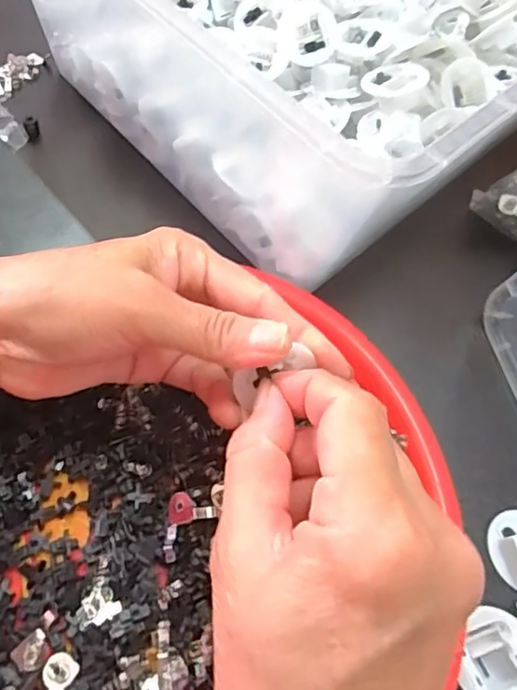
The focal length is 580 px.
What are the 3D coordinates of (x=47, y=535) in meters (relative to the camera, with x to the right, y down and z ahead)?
(-0.090, 0.078, 0.256)

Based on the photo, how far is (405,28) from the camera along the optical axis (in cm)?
29.8

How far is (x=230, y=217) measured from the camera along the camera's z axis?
315 millimetres

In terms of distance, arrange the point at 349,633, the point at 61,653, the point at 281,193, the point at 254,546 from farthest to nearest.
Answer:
1. the point at 281,193
2. the point at 61,653
3. the point at 254,546
4. the point at 349,633

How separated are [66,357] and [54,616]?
10.4 cm

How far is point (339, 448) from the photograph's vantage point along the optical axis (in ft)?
0.578

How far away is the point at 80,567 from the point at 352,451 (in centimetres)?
14.0

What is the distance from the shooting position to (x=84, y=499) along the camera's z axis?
10.40 inches

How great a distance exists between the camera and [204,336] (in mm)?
211

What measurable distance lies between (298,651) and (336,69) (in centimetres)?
26.3

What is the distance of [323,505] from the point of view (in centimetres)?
16.7

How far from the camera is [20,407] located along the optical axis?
0.267m

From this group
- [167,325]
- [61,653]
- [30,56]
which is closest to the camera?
[167,325]

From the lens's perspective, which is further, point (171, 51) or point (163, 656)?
point (171, 51)

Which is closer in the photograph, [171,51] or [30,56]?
[171,51]

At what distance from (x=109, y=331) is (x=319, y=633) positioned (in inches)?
4.36

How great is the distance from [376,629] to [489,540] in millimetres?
158

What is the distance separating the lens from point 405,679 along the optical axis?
0.161 meters

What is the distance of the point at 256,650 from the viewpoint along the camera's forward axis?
16.5 cm

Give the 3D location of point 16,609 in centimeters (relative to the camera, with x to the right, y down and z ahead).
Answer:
(-9.6, 10.1, 24.3)

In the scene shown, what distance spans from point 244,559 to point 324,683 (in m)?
0.036

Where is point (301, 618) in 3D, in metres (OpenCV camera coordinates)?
(0.010, 0.065, 0.161)

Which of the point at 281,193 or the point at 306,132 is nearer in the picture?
the point at 306,132
